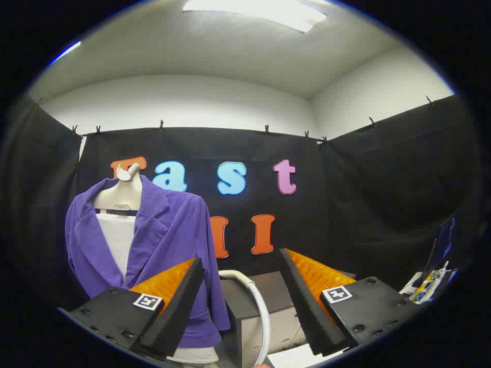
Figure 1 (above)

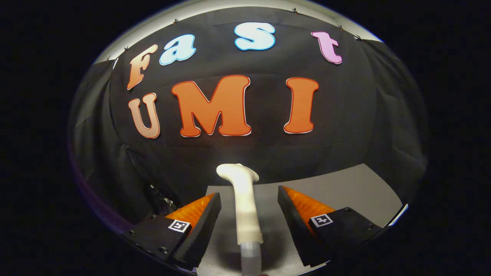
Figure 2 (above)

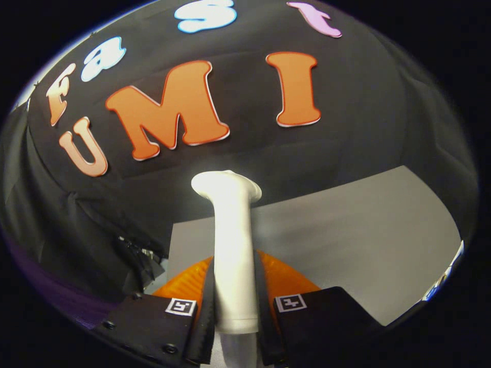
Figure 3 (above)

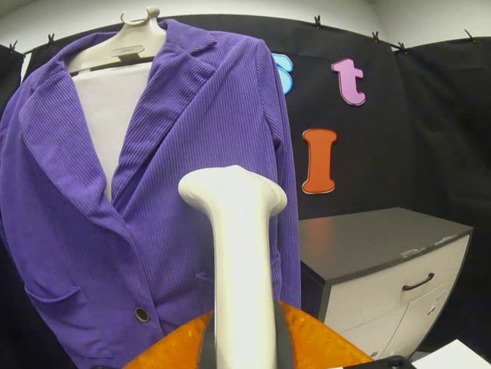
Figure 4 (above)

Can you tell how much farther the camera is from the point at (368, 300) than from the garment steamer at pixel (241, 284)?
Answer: Just about 26.4 centimeters.
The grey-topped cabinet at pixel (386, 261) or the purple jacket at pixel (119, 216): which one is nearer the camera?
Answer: The closer one is the purple jacket.
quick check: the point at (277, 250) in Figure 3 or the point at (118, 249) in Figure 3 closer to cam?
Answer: Going with the point at (277, 250) in Figure 3.
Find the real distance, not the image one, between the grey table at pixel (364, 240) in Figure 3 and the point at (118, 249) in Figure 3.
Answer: Just about 119.7 centimeters.
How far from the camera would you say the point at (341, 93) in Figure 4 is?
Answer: 105.9 centimeters from the camera.
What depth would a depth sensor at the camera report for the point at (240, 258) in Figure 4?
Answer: Around 12.3 centimeters.
